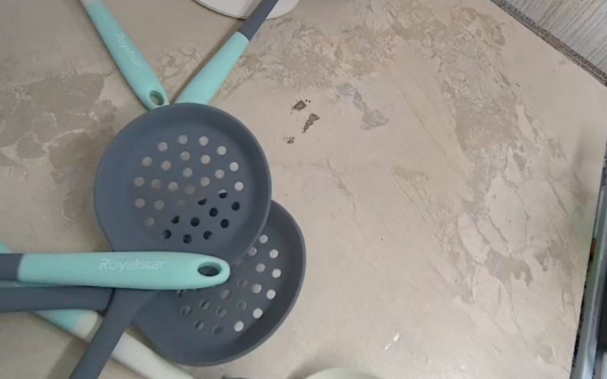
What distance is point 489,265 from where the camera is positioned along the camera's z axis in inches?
15.44

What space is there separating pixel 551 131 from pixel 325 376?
374mm

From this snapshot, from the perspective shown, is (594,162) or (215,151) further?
(594,162)

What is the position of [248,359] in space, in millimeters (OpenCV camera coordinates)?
(-32, 100, 318)

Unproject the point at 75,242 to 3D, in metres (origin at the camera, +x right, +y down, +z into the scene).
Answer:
(-0.139, 0.029, 0.325)

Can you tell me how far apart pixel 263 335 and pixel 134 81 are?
21.1 cm

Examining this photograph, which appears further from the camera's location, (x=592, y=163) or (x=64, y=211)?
(x=592, y=163)

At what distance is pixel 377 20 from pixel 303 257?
310 mm

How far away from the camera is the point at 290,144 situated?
1.309 feet

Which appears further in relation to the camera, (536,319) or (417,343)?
(536,319)

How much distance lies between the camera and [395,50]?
49.0 centimetres

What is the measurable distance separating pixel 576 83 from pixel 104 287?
57.0cm

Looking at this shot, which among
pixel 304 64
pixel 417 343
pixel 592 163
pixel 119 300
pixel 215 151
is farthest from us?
pixel 592 163

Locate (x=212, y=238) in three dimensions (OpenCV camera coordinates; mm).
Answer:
(-57, 29, 327)

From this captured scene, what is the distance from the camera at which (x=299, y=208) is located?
375 millimetres

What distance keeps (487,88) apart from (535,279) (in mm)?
215

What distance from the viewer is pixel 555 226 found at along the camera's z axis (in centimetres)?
43.1

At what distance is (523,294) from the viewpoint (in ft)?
1.27

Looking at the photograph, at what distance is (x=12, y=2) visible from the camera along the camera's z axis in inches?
15.41

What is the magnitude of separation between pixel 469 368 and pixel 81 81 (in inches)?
13.99

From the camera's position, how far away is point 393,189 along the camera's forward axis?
15.94 inches

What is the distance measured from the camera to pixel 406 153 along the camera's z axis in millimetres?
428

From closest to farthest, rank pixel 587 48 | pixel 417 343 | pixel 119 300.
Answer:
pixel 119 300 < pixel 417 343 < pixel 587 48
